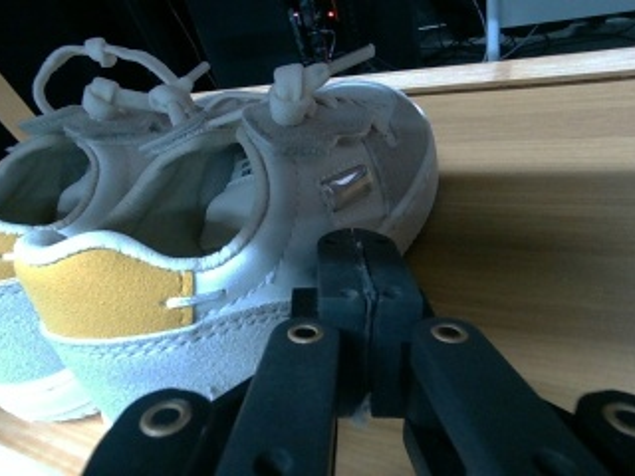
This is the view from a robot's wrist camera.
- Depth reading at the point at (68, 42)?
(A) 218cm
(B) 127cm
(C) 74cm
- B
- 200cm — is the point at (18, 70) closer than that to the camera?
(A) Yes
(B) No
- A
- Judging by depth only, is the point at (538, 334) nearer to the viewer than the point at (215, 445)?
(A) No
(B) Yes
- A
